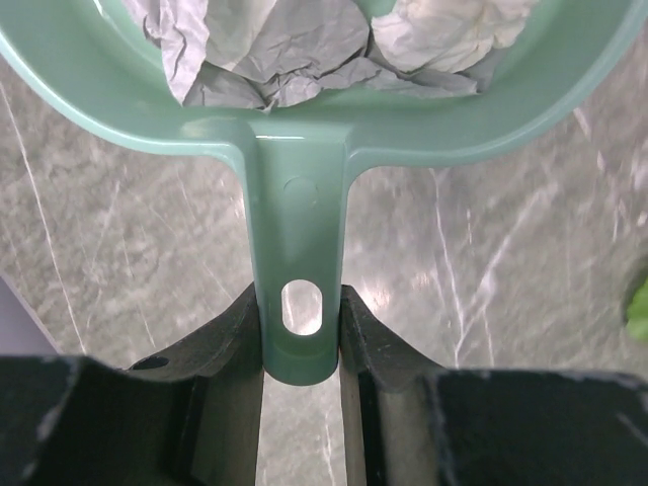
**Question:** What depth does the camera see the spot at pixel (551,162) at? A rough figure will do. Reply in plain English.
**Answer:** The spot at pixel (551,162) lies at roughly 12 in from the camera.

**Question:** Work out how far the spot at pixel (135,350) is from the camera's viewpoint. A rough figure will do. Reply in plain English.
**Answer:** Along the camera's viewing axis, the spot at pixel (135,350) is 15 in out.

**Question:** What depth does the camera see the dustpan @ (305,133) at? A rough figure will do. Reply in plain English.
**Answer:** Seen from the camera, the dustpan @ (305,133) lies at a depth of 4 in.

